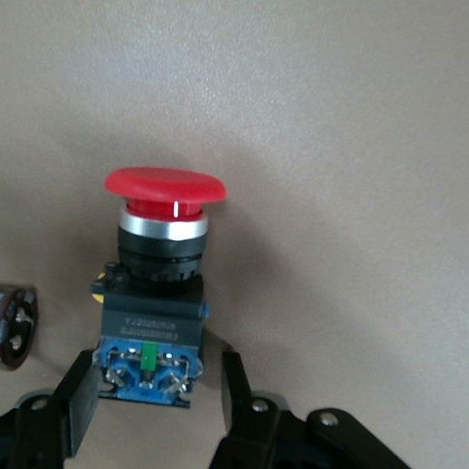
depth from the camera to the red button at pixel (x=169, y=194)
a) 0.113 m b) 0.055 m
a
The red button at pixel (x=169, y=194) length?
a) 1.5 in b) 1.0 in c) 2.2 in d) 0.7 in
a
